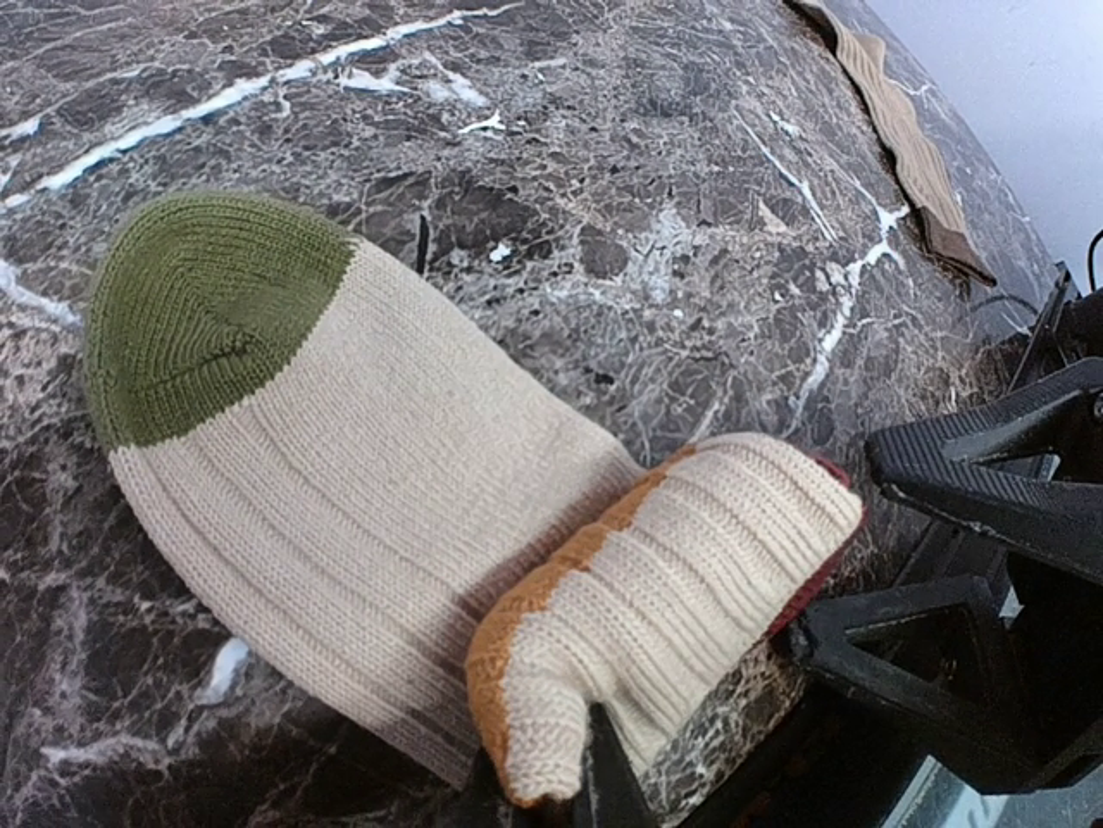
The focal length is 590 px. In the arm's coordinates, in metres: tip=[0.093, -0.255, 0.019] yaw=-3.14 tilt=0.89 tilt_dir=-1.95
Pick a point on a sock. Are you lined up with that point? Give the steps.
Sock: pixel (338, 461)
Spot straight below the gripper: (520, 721)
Offset right in the picture: about -0.038 m
Offset up in the picture: about 0.047 m
Picture right, in the arm's axes = (cos(yaw), sin(yaw)) = (cos(-3.14), sin(-3.14)) = (-1.000, -0.002)
Picture up, in the arm's axes = (-sin(yaw), cos(yaw)) = (0.002, -1.000)
Move = offset right * picture right + offset up * picture up = -0.038 * (-1.000, -0.002) + 0.047 * (0.002, -1.000) = (0.038, -0.047) m
Goal = tip + move = (0.093, -0.255) + (0.038, -0.047) = (0.131, -0.302) m
Distance to move = sqrt(0.038^2 + (-0.047)^2) = 0.060 m
Lined up (within 0.02 m)? 0.060 >= 0.02, so no
